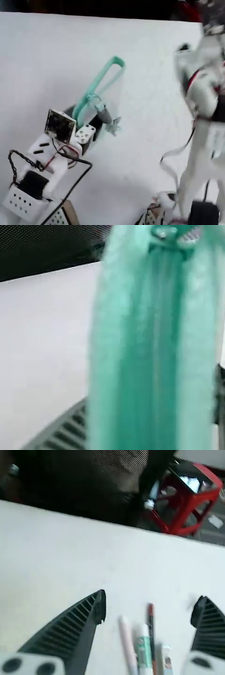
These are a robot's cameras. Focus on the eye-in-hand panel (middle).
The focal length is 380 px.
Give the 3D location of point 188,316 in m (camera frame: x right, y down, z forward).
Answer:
(0.016, -0.004, 0.081)

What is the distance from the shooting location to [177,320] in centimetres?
8.2

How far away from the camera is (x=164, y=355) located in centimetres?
8.1

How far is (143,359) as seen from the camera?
8.1cm

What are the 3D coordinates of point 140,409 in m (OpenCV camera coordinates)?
(0.006, 0.015, 0.082)

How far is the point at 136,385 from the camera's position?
0.267ft

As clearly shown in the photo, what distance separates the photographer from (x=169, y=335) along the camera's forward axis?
8.1cm

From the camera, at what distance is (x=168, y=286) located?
8.3cm

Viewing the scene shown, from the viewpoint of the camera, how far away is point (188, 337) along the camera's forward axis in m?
0.08

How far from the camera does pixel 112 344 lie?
0.08 m

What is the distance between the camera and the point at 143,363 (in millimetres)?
81

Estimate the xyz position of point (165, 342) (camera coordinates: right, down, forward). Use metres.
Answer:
(0.011, 0.001, 0.081)
